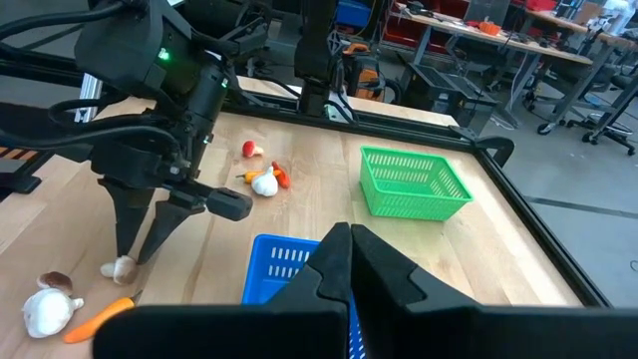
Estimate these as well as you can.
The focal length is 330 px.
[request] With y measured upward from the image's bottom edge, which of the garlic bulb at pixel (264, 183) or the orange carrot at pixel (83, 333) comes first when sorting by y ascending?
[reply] the orange carrot
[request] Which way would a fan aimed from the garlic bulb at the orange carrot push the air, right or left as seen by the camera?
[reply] left
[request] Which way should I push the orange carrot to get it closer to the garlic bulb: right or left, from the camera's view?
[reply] right
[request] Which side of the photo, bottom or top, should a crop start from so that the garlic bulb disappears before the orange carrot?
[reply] top
